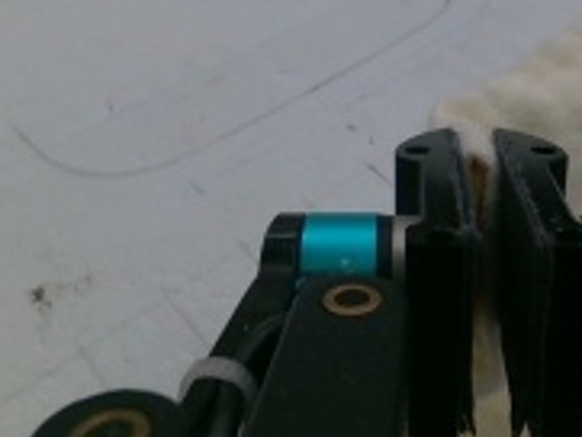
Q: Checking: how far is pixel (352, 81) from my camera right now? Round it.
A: 8 inches
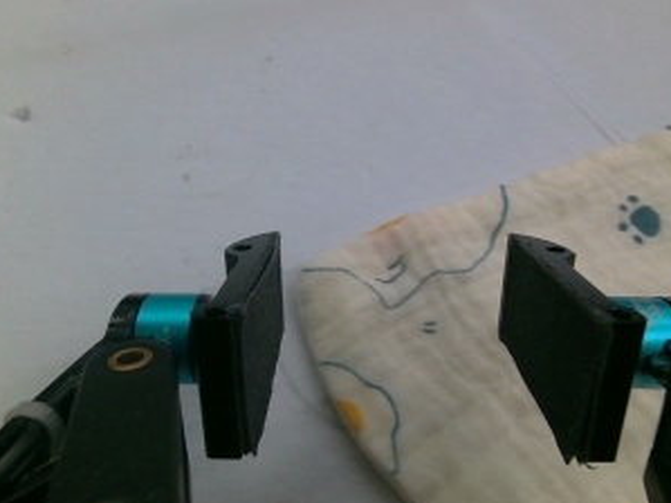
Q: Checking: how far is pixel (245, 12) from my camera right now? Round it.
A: 8 inches
